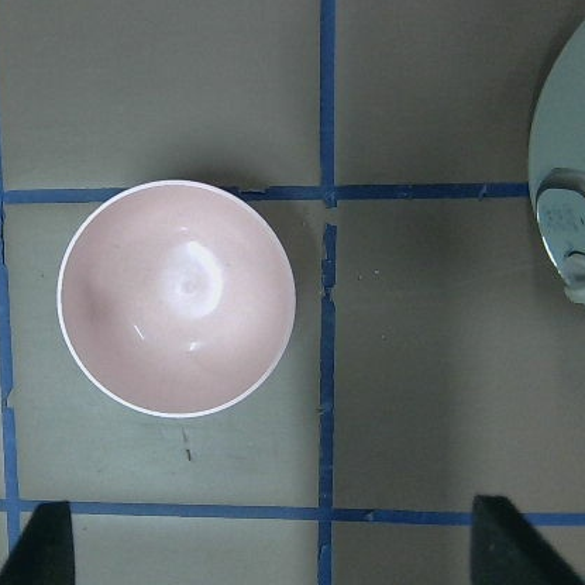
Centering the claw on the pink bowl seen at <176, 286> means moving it 1.6 inches left and 0.9 inches up.
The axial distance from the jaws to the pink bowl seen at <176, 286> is 12.2 inches.
